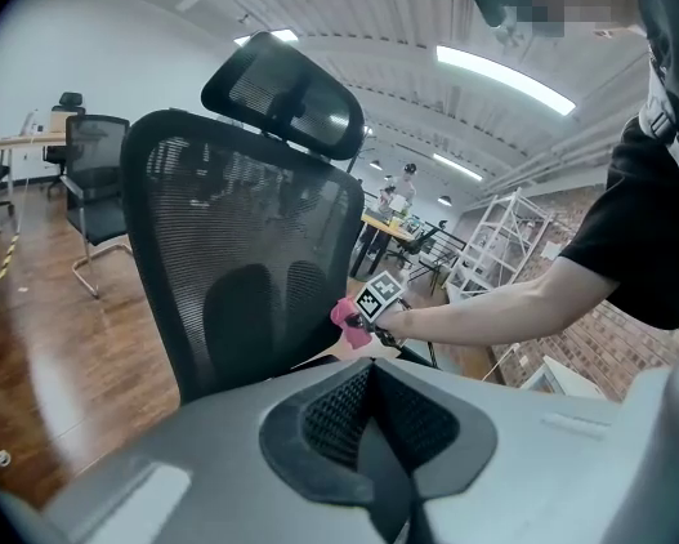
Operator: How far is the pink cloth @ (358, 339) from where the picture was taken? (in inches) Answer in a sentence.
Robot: The pink cloth @ (358, 339) sits 20 inches from the camera.
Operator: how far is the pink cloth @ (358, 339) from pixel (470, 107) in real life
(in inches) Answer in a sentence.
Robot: The pink cloth @ (358, 339) lies at a distance from pixel (470, 107) of about 139 inches.
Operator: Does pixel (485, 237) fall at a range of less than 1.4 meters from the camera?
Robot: Nope.
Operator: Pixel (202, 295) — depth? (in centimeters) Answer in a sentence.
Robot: Pixel (202, 295) is at a depth of 30 centimeters.
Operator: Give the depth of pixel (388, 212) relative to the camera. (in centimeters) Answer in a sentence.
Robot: From the viewpoint of this photo, pixel (388, 212) is 201 centimeters away.
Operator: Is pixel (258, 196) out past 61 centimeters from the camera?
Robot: Nope.
